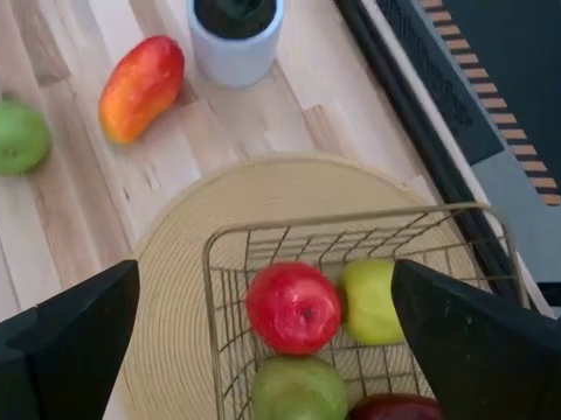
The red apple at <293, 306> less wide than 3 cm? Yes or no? No
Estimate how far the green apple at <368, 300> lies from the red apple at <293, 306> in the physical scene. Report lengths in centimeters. 6.3 cm
